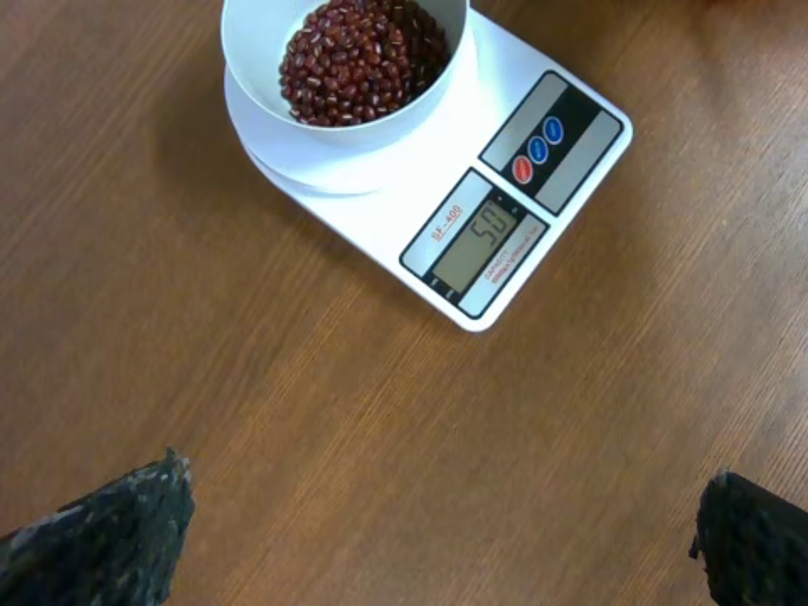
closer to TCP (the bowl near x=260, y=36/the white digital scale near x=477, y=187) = the white digital scale
